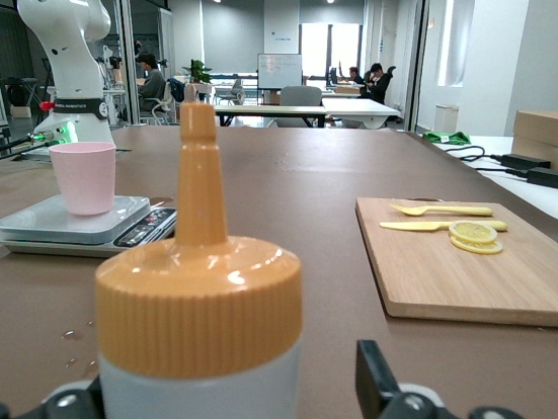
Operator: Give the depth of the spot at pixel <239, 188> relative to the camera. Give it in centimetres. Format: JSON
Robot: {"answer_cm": 76.8}
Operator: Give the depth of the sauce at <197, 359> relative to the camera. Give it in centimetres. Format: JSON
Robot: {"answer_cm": 8.4}
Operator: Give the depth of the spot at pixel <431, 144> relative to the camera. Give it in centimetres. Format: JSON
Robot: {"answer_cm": 132.3}
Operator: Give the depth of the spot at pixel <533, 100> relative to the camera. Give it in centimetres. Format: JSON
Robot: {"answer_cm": 263.5}
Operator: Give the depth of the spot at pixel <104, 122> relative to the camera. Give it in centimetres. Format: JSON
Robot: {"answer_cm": 104.2}
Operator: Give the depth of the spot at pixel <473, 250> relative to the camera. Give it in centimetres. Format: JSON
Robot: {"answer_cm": 45.7}
